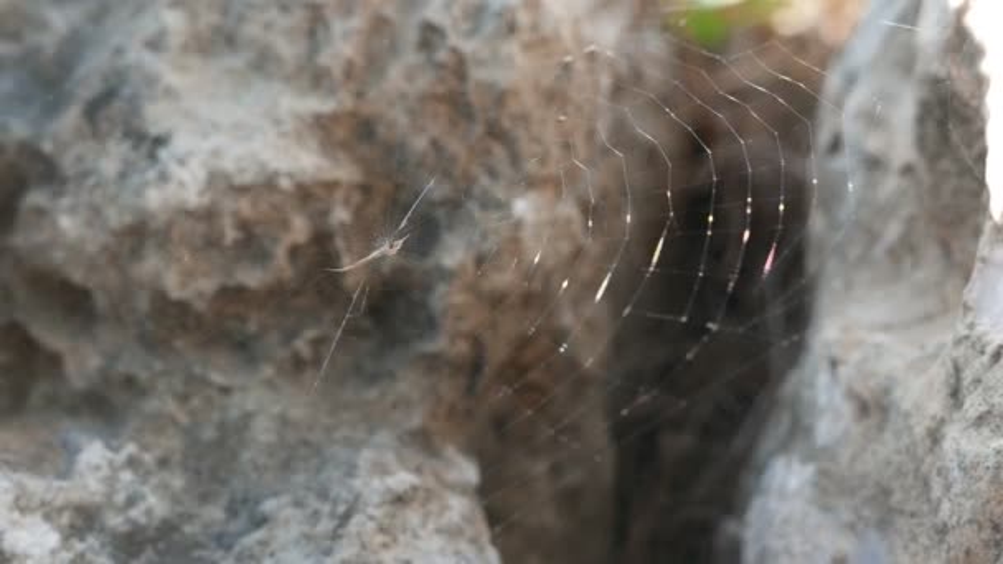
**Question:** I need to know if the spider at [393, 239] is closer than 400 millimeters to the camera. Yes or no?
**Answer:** Yes

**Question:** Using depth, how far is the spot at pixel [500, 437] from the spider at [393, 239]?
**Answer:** 51 millimeters

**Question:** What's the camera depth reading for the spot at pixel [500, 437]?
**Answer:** 330 millimeters

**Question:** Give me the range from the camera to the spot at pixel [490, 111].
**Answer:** 302 millimeters

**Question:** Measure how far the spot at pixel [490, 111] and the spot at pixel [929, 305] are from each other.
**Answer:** 85 millimeters

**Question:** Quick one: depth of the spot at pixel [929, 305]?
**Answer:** 308 millimeters

